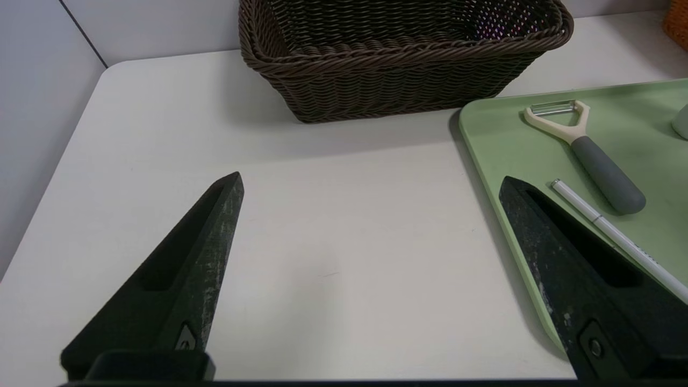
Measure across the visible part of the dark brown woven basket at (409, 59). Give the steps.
Actual size ≈ 26.1 cm
Edge pixels: (244, 61), (533, 61)
Apparent size = 533 − 244 = 289 px
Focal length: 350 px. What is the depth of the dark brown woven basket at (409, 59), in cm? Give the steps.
Distance from the camera = focal length × actual size / apparent size = 350 × 26.1 / 289 = 31.6 cm
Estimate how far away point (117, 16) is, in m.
0.422
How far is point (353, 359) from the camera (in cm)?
24.4
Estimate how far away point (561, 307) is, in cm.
8.8
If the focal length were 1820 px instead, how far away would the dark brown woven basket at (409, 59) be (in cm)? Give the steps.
Distance from the camera = focal length × actual size / apparent size = 1820 × 26.1 / 289 = 164.4 cm
